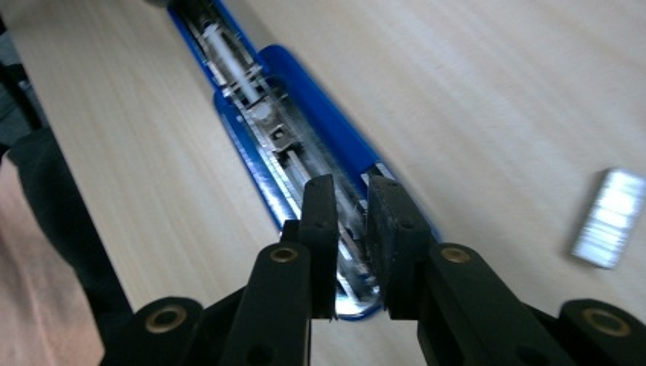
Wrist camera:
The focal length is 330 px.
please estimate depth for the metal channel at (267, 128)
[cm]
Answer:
13.6
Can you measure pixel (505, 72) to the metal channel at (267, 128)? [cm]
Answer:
10.7
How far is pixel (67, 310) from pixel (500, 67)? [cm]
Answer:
26.3
